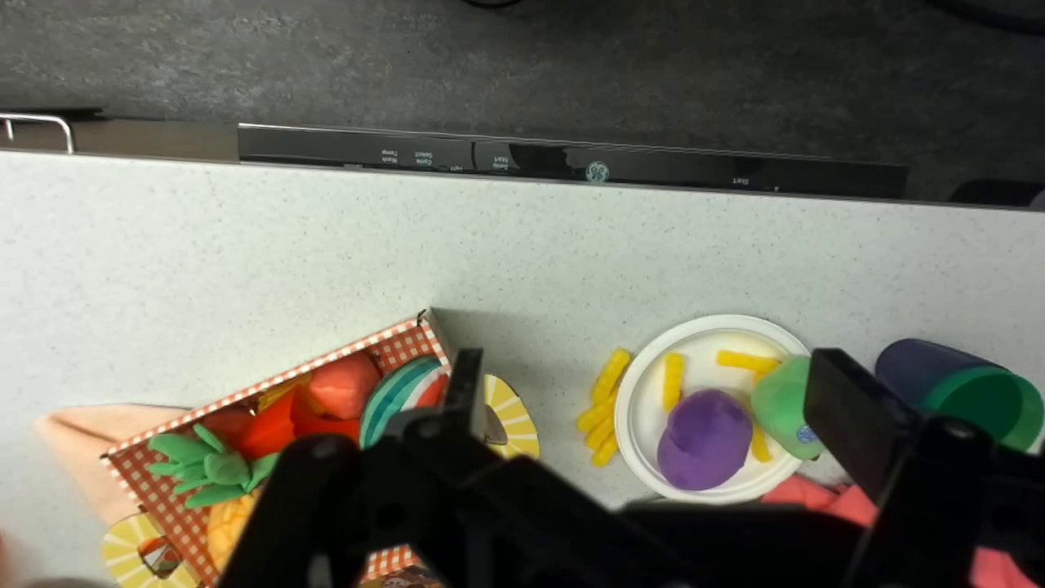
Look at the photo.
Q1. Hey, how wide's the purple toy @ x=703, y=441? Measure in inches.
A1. About 2.5 in

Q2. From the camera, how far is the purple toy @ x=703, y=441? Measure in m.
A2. About 0.458 m

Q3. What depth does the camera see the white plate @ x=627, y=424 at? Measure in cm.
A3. About 50.3 cm

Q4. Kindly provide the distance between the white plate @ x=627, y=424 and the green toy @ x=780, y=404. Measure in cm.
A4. About 12.1 cm

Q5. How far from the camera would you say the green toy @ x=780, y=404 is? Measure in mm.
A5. About 457 mm

